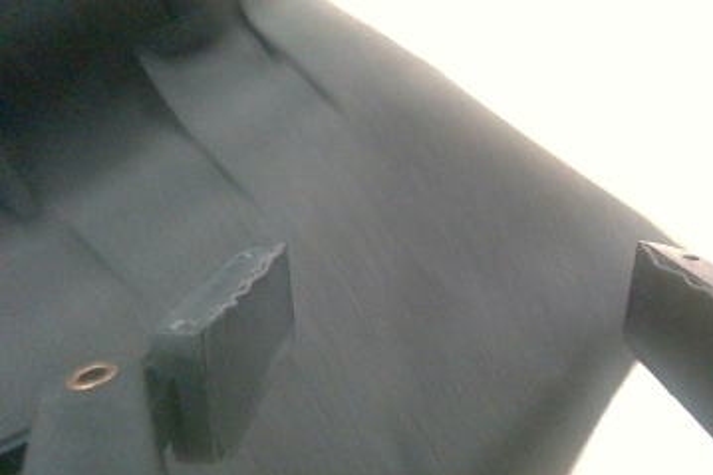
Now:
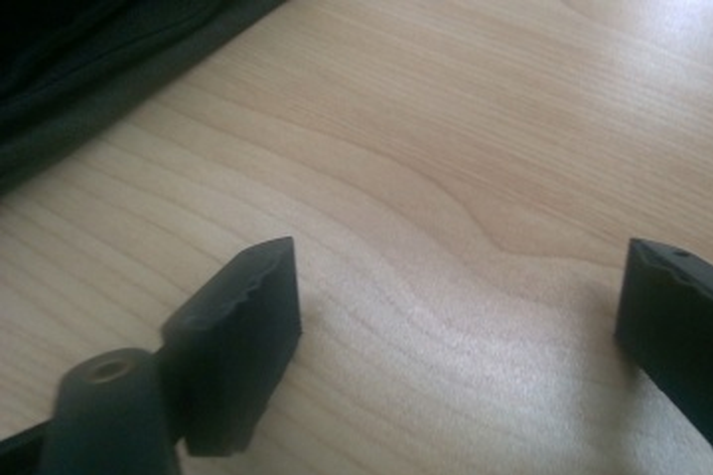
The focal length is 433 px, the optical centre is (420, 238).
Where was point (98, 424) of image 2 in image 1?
on the gripper
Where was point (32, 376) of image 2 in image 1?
out of view
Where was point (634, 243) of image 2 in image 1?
on the gripper
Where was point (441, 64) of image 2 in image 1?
[605, 265]
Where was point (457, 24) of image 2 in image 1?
[610, 217]
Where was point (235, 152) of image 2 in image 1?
[439, 367]
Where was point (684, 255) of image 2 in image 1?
on the gripper
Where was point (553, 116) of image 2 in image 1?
out of view
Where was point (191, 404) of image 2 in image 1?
on the gripper
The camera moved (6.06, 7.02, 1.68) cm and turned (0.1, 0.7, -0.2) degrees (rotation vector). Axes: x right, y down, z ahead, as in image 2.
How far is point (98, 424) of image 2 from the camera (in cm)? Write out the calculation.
In image 1: it moves with the camera, so can't triangulate
Depth ≈ 4.9 cm
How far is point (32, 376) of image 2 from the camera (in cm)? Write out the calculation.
In image 1: out of view, so can't triangulate
Depth ≈ 9.9 cm
